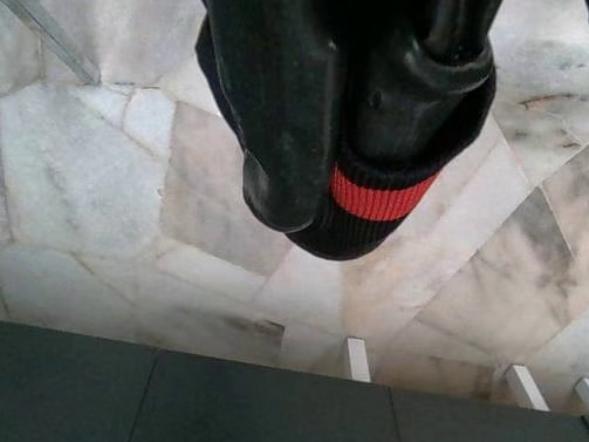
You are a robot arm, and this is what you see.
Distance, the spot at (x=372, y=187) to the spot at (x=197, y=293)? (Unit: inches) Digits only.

34.5

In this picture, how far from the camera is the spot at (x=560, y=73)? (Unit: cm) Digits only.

71.2

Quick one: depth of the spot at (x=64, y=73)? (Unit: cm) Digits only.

72.5

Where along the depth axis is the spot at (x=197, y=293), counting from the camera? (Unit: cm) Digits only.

91.3

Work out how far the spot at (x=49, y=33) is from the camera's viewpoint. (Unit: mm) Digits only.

565

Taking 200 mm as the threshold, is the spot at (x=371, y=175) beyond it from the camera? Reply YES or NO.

NO

